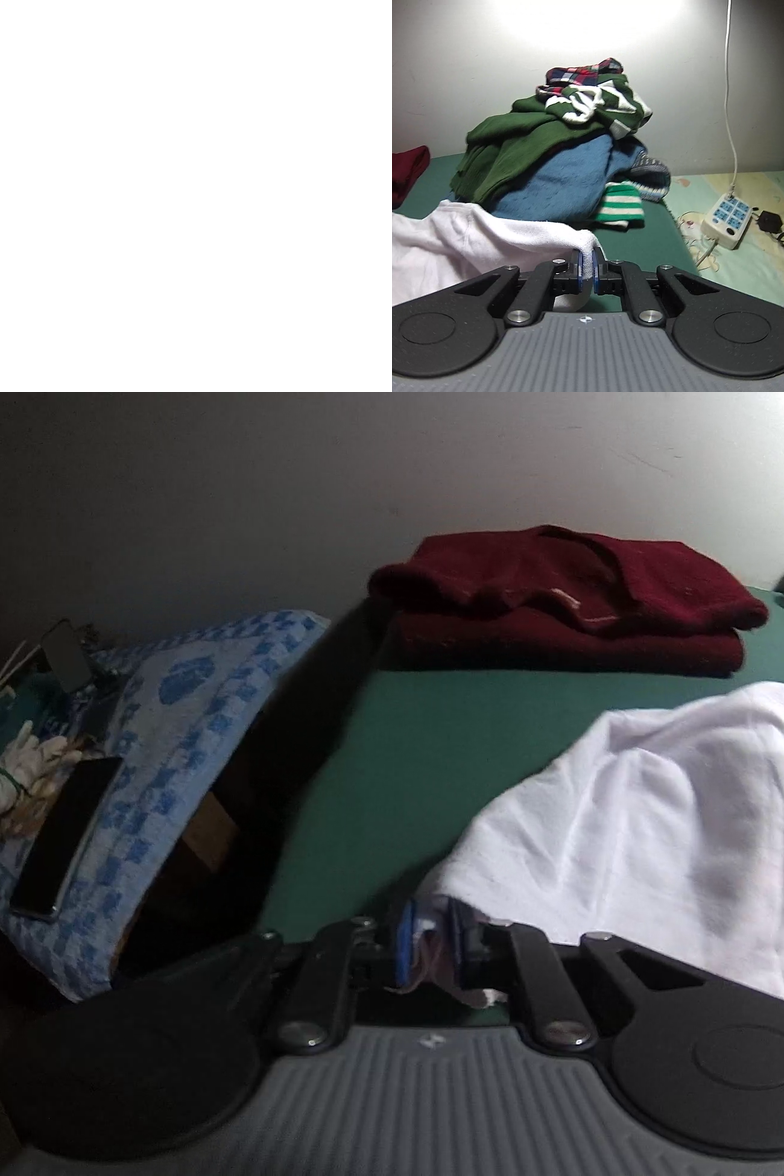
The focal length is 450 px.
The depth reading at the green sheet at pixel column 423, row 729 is 0.297 metres.
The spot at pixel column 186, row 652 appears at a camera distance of 0.490 metres.
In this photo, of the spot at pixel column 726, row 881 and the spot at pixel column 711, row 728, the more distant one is the spot at pixel column 711, row 728.
